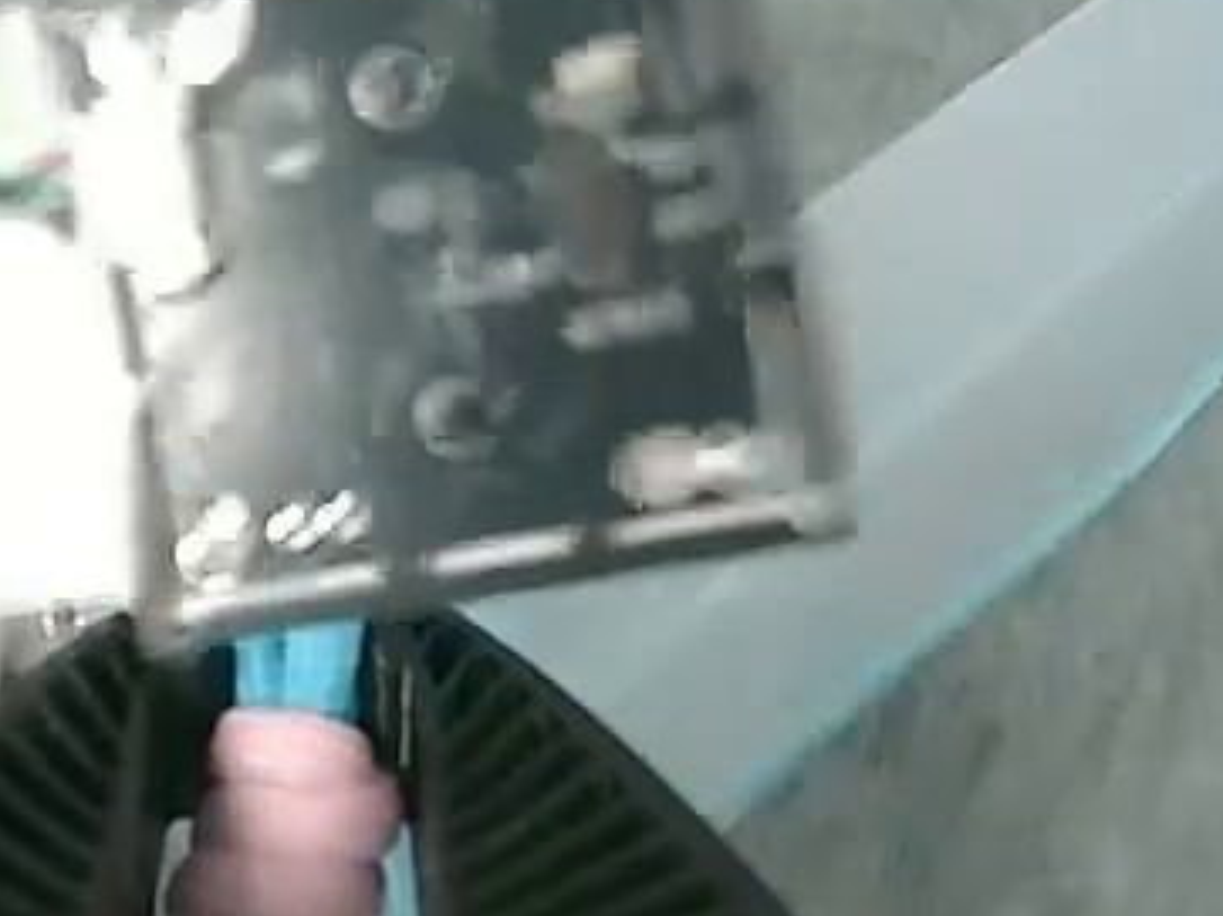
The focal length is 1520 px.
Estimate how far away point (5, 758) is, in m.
0.11
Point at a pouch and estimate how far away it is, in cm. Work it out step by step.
Position in the image: (1049, 285)
Opposite edges: (909, 131), (1184, 425)
Span in pixels = sqrt((1184 - 909)^2 + (425 - 131)^2) = 403 px
Real span ≈ 8.3 cm
Distance from the camera = focal length * real span / span in pixels = 1520 * 8.3 / 403 = 31.3 cm
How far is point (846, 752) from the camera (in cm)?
29.0
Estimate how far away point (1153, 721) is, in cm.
30.4
